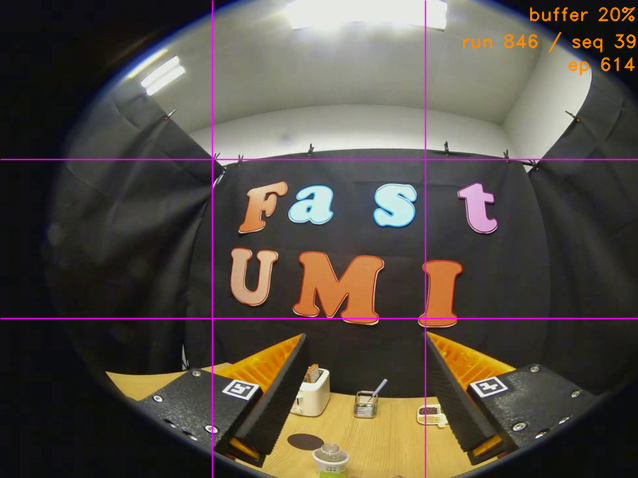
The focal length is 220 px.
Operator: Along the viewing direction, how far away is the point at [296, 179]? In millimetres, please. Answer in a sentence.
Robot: Looking through the camera, the point at [296, 179] is about 1124mm away.
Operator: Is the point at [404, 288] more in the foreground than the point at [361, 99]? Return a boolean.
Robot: True
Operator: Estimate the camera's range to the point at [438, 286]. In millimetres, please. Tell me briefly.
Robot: From the lens, the point at [438, 286] is about 670mm away.
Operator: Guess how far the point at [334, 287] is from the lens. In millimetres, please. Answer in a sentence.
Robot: Along the camera's viewing axis, the point at [334, 287] is 798mm out.
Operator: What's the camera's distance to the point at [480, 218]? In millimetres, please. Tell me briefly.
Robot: The depth of the point at [480, 218] is 706mm.
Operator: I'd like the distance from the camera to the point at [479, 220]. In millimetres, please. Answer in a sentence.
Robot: In camera coordinates, the point at [479, 220] has a depth of 706mm.
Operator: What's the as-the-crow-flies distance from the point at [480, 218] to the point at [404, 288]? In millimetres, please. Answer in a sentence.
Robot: The point at [480, 218] and the point at [404, 288] sit about 467mm from each other.
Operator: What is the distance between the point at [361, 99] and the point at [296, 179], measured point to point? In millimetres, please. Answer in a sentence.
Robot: As the crow flies, the point at [361, 99] to the point at [296, 179] is 1594mm.
